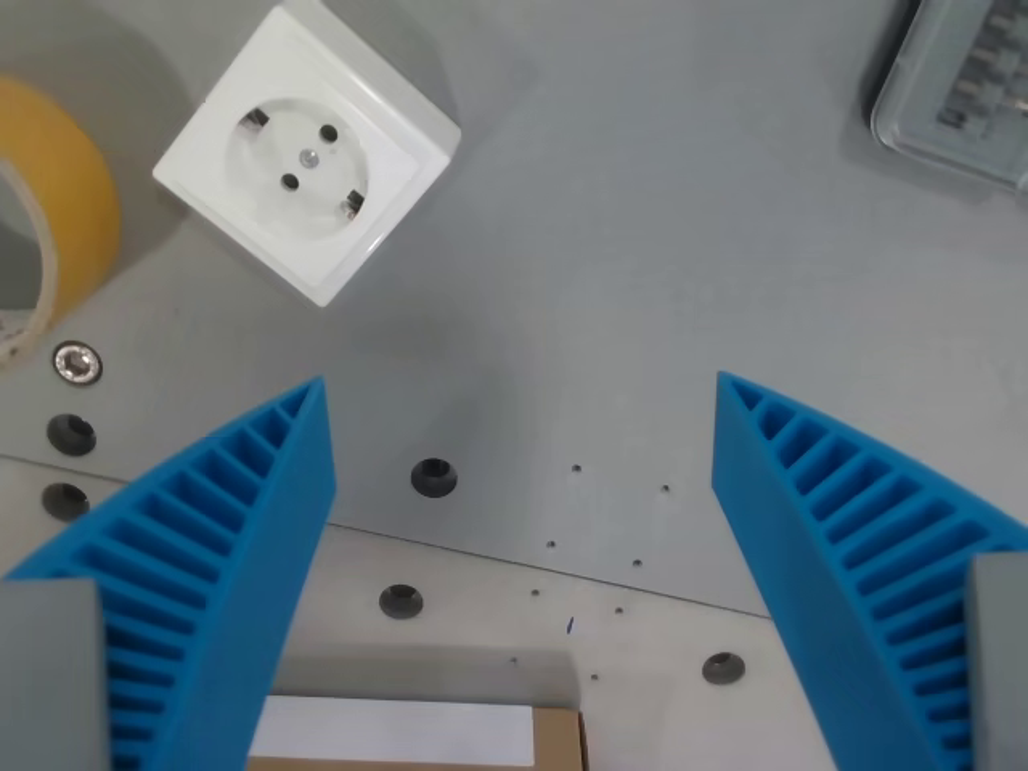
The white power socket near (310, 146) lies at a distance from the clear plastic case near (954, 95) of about 19.6 cm.
